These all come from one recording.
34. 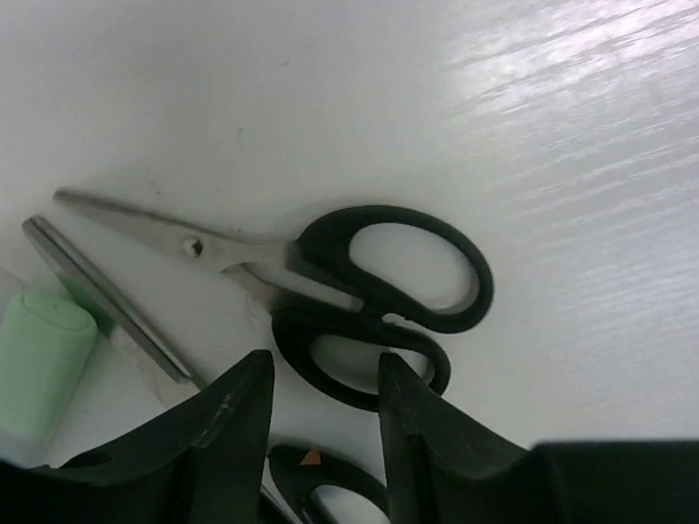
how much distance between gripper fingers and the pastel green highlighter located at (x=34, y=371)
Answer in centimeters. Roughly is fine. about 8 centimetres
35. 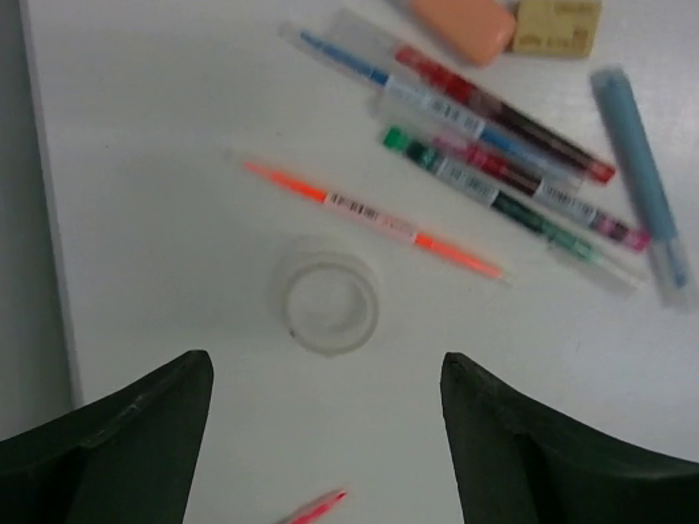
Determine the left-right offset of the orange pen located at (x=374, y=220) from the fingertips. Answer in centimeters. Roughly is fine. 2 centimetres right
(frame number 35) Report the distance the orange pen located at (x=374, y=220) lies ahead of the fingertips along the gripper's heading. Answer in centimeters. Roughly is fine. about 12 centimetres
